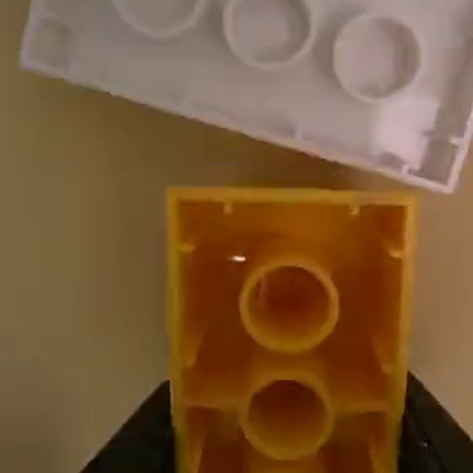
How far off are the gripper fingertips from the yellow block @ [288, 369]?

2.0 centimeters

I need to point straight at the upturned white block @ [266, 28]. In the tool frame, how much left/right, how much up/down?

left: 0.3 centimeters, then up: 5.9 centimeters

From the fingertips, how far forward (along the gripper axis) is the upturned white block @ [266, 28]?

1.2 centimeters

